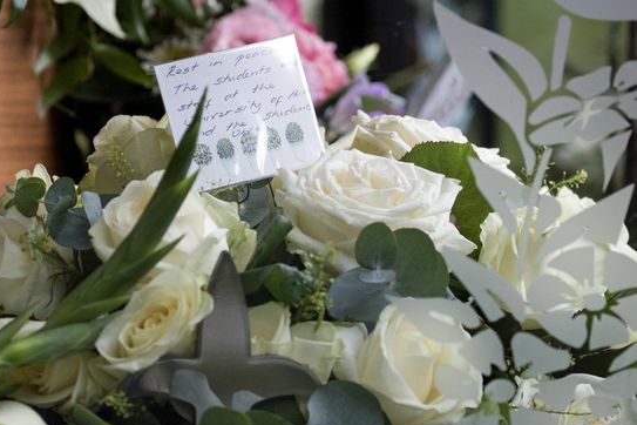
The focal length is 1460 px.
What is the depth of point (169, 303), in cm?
72.5
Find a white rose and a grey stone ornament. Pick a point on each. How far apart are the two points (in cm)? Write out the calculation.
White rose: pixel (365, 202), depth ≈ 79.0 cm
Grey stone ornament: pixel (225, 351), depth ≈ 72.7 cm
Offset across the image ≈ 10.6 cm
Depth offset = 79.0 - 72.7 = 6.3 cm
Straight-line distance = √(offset across the image² + depth offset²) = √(10.6² + 6.3²) = 12.3 cm
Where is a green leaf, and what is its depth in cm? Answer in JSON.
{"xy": [136, 238], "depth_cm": 71.3}
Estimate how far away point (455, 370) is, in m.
0.745
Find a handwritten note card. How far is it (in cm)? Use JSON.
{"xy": [243, 112], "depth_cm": 84.8}
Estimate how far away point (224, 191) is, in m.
0.858
